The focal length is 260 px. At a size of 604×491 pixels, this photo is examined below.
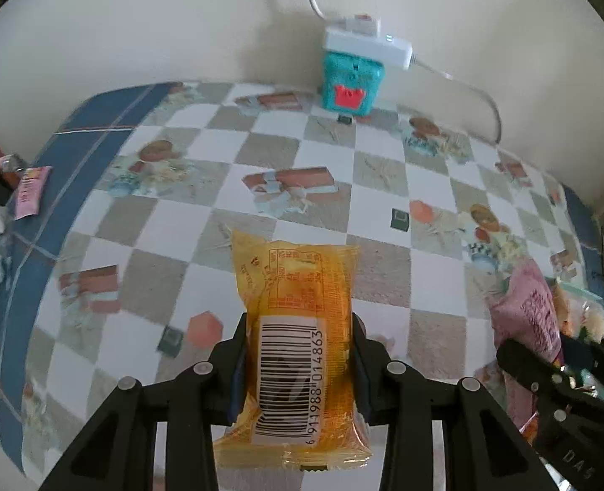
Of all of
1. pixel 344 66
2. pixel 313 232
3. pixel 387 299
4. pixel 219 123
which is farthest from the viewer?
pixel 219 123

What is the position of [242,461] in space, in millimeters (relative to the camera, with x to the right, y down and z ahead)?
(-23, 84, 72)

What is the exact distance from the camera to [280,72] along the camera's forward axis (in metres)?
0.360

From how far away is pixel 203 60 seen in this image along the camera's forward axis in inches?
13.52

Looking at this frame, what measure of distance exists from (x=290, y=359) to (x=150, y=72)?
1.817ft

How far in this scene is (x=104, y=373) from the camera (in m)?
0.160

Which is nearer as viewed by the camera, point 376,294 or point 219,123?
point 376,294

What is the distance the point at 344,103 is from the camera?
328mm

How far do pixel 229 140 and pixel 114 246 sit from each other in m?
0.186

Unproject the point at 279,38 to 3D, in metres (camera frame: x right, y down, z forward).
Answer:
(-0.033, -0.323, 0.307)

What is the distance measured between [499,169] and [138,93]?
67.3 centimetres

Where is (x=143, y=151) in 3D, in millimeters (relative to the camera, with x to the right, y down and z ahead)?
(-213, -129, 284)

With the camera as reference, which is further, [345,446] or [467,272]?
[467,272]

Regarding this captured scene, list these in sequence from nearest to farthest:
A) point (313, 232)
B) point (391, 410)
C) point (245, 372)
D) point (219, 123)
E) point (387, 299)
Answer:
point (391, 410), point (245, 372), point (387, 299), point (313, 232), point (219, 123)

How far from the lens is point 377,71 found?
0.272 meters

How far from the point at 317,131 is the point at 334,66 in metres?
0.094

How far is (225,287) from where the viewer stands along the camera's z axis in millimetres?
211

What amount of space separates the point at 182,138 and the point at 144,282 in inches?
7.89

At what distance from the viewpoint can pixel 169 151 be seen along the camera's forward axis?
0.930ft

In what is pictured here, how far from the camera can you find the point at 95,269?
0.671 feet

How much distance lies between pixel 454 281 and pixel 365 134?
22.0 cm

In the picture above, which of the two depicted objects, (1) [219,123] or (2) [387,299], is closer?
(2) [387,299]

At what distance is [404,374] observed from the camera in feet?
0.229
